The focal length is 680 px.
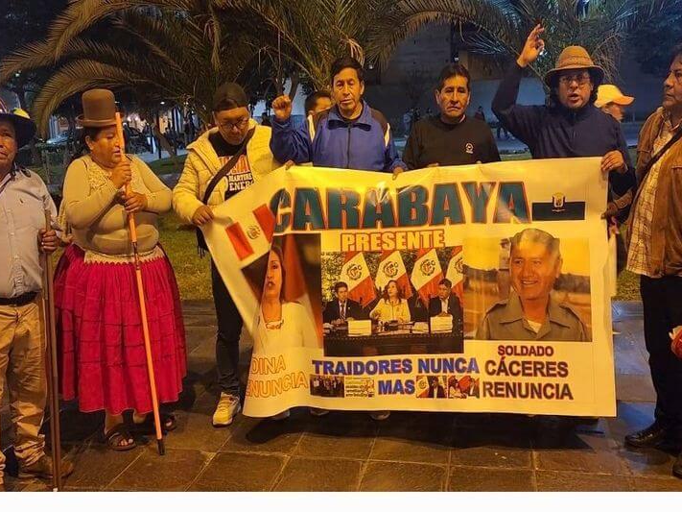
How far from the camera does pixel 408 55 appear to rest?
23676mm

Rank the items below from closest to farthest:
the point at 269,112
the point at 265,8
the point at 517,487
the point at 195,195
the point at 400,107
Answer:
the point at 517,487
the point at 195,195
the point at 265,8
the point at 269,112
the point at 400,107

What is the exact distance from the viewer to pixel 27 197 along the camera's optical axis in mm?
3195

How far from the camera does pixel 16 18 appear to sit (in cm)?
1573

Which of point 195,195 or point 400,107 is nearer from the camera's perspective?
point 195,195

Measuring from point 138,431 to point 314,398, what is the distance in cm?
107

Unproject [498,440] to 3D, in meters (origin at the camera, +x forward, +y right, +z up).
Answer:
(3.64, 0.85, -0.99)

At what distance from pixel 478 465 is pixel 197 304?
14.4ft

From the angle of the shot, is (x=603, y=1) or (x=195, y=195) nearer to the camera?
(x=195, y=195)

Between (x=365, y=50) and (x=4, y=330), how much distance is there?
21.2ft

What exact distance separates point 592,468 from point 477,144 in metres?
1.75

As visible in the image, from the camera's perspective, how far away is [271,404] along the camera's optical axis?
11.8 ft

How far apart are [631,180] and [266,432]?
2.40m

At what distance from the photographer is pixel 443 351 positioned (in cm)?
351

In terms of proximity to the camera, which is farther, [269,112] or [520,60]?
[269,112]

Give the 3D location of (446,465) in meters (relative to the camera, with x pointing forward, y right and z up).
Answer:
(3.40, 0.53, -1.05)

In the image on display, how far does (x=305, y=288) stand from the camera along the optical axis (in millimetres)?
3573

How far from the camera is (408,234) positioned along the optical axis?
138 inches

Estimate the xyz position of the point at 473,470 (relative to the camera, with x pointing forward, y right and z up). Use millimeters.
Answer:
(3341, 654, -1056)

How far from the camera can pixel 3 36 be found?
16.0 metres

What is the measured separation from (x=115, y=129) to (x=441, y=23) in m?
6.72

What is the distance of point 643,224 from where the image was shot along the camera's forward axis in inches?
130

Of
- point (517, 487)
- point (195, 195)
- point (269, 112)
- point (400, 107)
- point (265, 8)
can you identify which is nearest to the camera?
point (517, 487)
